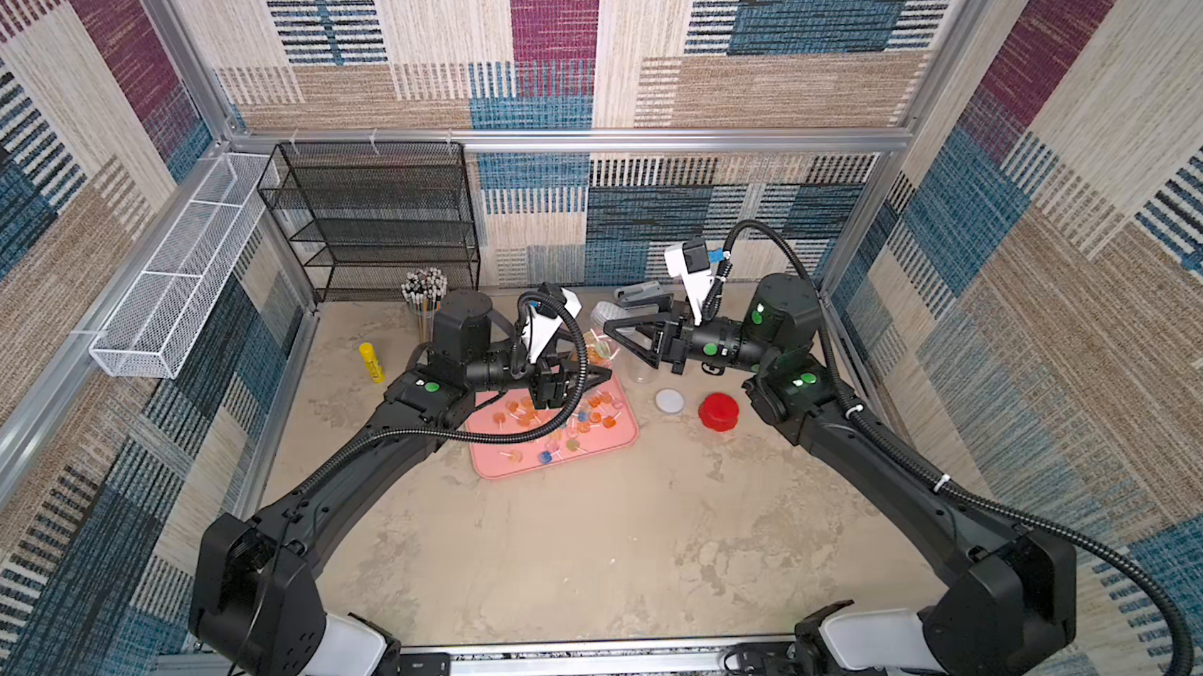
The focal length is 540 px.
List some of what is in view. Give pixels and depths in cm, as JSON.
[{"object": "white jar lid", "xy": [670, 400], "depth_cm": 103.7}]
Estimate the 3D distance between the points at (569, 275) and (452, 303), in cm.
67.7
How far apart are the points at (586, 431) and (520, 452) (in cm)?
12.9
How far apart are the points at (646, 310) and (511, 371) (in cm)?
18.9
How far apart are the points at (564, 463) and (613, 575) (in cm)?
20.1
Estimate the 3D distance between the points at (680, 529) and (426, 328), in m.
0.585
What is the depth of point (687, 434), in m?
1.002
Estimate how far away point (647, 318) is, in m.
0.620
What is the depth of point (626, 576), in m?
0.845
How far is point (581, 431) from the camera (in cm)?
99.5
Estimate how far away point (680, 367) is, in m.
0.621
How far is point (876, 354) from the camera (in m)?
1.102
